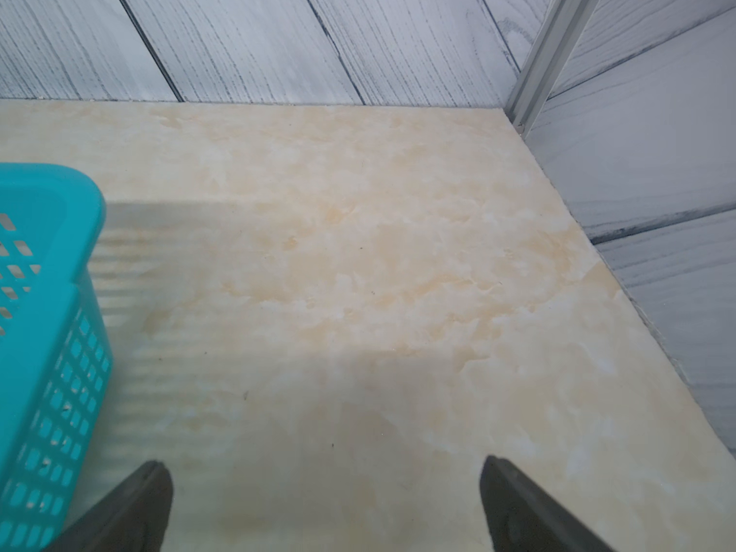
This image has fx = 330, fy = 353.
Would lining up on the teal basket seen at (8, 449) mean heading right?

No.

